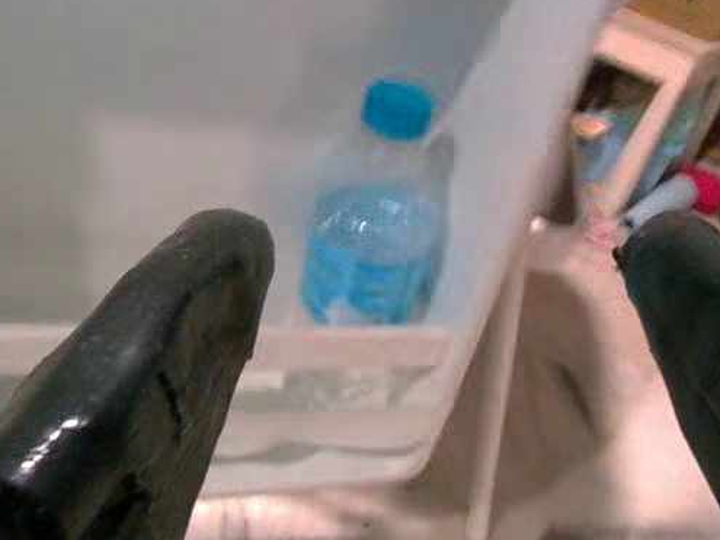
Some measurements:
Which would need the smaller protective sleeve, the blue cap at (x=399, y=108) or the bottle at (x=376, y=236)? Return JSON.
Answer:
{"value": "the blue cap"}
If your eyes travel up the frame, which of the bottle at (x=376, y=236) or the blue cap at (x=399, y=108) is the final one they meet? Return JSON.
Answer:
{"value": "the blue cap"}
